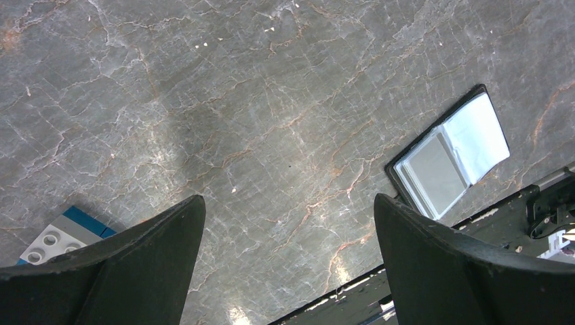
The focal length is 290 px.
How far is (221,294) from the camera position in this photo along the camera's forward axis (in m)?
0.299

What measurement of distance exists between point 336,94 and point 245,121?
0.095 m

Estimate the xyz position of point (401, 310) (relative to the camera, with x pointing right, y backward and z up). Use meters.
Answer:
(0.042, -0.113, -0.057)

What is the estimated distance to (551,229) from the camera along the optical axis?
1.401 ft

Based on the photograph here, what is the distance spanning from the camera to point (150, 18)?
0.232m

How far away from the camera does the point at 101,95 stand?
233 millimetres

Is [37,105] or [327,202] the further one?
[327,202]

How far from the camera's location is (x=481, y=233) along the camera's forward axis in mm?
394

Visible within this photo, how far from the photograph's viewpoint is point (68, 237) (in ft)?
0.694

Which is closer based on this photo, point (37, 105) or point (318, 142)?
point (37, 105)

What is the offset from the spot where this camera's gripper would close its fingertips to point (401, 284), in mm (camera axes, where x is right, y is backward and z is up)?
(44, 38, -28)

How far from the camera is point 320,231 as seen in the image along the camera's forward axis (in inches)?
12.55

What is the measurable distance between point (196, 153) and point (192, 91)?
5.4cm

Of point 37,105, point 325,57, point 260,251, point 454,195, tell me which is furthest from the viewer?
point 454,195

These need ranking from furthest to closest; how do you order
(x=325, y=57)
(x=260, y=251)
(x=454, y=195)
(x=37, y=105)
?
(x=454, y=195) → (x=260, y=251) → (x=325, y=57) → (x=37, y=105)

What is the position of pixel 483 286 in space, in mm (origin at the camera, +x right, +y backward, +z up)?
(42, -63, -27)

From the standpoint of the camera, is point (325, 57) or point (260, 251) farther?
point (260, 251)

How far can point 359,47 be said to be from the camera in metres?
0.289

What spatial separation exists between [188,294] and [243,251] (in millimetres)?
67

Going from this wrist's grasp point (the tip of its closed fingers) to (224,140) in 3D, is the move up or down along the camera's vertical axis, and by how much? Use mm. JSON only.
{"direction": "up", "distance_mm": 40}

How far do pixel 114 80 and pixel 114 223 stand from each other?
122 millimetres

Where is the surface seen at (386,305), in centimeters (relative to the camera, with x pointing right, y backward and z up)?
(11.9, -36.9, -17.9)

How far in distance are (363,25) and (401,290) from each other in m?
0.255

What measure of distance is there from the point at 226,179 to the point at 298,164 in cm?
7.2

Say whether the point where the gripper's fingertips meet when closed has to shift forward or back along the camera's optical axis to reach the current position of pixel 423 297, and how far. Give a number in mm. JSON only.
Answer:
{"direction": "back", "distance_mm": 56}

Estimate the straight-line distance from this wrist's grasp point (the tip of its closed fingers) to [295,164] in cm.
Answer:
14.6

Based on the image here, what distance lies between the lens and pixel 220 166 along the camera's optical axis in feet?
0.895
